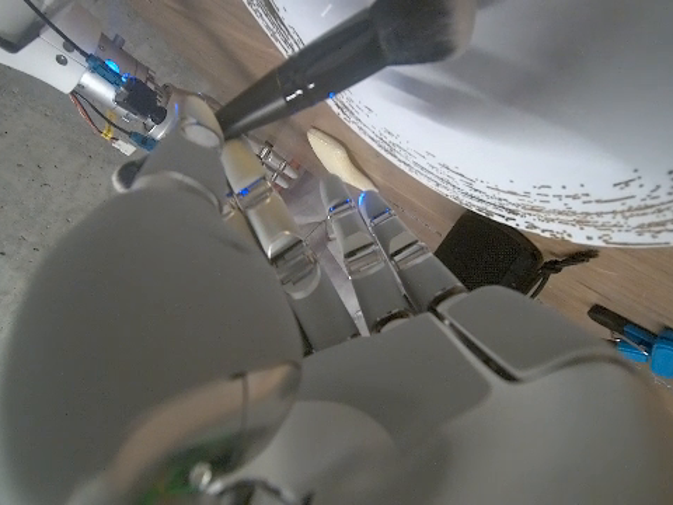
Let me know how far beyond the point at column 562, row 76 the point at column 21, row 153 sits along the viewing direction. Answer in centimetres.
54.7 centimetres
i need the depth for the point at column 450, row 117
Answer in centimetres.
17.6 centimetres
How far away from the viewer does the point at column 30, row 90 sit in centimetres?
61.6 centimetres
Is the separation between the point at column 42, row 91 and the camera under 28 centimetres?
no
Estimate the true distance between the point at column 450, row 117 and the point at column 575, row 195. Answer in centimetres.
7.2 centimetres
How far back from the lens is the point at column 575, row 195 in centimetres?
14.9 centimetres
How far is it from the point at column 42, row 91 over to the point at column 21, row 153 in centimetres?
12.7 centimetres
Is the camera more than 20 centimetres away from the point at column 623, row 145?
no
